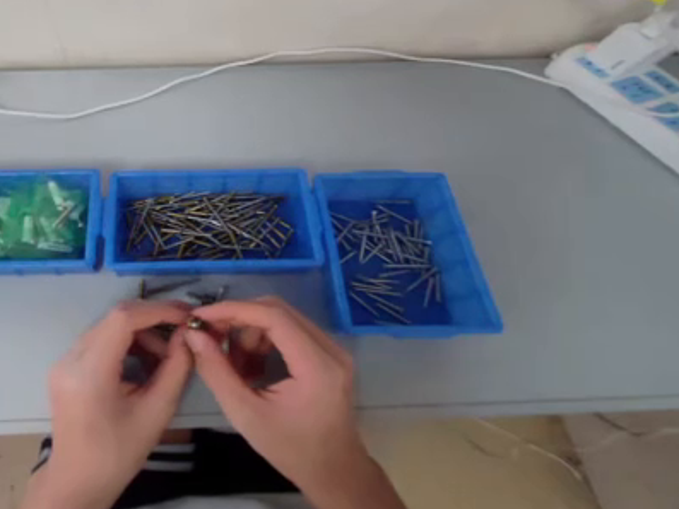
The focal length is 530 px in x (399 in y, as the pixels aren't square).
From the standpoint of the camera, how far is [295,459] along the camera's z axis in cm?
33.6

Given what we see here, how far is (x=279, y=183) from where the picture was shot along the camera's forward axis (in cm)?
41.5

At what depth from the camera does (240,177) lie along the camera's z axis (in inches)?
15.82

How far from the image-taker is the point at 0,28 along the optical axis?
0.36 m

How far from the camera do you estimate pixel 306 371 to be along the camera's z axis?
0.32 m

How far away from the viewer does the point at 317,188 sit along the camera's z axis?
0.40 metres

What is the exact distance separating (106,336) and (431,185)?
271 millimetres

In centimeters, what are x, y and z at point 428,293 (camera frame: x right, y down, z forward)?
(5.8, 3.3, 43.4)

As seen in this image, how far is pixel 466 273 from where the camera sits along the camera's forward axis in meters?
0.41

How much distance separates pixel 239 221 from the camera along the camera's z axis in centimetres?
40.9

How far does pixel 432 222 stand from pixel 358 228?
0.05m

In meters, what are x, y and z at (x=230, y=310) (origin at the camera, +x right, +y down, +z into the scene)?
(-0.063, 0.043, 0.322)

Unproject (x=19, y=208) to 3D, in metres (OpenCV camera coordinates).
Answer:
(-0.220, -0.035, 0.336)

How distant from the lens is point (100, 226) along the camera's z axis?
34.4 cm

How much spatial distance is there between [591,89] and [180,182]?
39.6 centimetres
